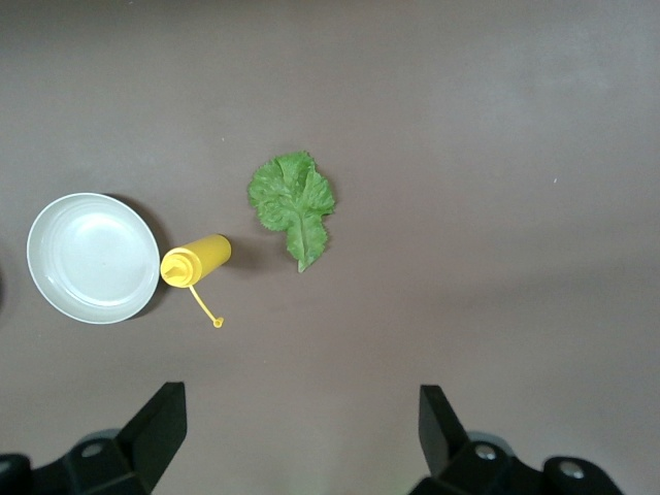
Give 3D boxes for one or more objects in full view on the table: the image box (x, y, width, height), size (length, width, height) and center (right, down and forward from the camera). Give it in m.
- yellow squeeze bottle: [161, 234, 70, 94], [0.100, 0.047, 0.148], [-0.148, 0.029, 0.539] m

